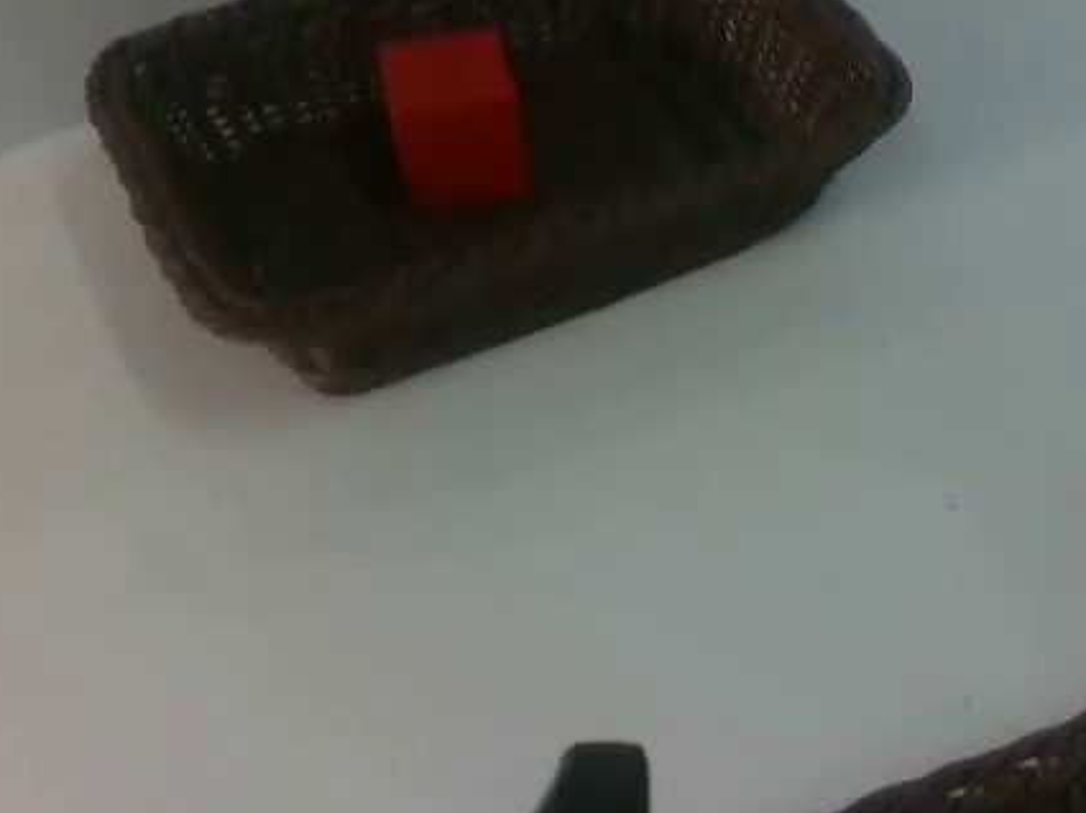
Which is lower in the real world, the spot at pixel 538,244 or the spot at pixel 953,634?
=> The spot at pixel 953,634
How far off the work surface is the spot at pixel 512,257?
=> 6.9 cm
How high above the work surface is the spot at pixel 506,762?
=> 0.0 cm
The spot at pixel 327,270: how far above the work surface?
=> 1.6 cm
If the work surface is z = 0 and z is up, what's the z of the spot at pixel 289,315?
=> 7.4 cm
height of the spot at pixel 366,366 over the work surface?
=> 2.3 cm
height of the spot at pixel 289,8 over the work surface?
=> 7.0 cm
